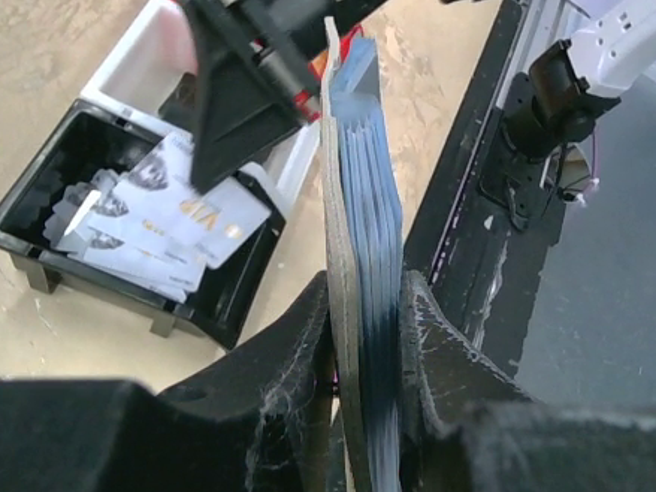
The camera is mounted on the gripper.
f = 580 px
### How far forward of the tool tip is the black bin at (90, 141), along the tool axis? No need to be exact.
246 mm

### Side offset from my fingertips to the black bin? No need to be exact.
left: 233 mm

